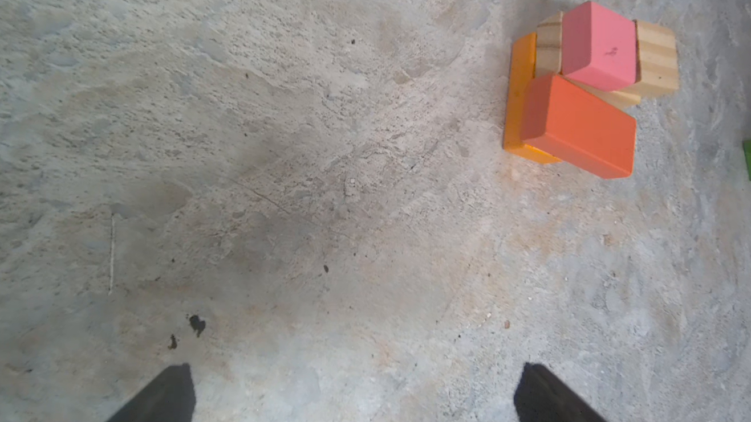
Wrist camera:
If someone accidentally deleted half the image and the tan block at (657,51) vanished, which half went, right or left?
right
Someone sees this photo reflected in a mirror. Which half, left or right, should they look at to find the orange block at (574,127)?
left
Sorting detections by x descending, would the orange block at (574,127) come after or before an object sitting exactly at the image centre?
before
